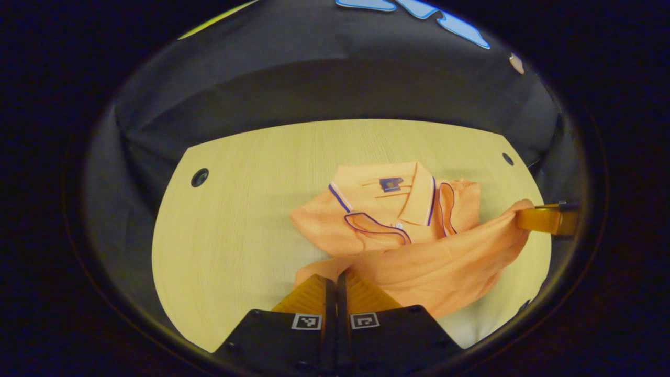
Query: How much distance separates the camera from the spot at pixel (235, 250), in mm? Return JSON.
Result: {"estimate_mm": 257}
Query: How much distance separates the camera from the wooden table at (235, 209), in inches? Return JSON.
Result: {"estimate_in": 12.1}
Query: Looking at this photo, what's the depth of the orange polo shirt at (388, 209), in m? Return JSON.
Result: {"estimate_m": 0.282}
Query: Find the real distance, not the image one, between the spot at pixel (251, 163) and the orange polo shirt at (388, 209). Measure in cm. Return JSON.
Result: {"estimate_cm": 33.5}
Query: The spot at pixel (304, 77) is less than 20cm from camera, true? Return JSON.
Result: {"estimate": false}
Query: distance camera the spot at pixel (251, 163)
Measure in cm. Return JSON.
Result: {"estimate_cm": 37.6}
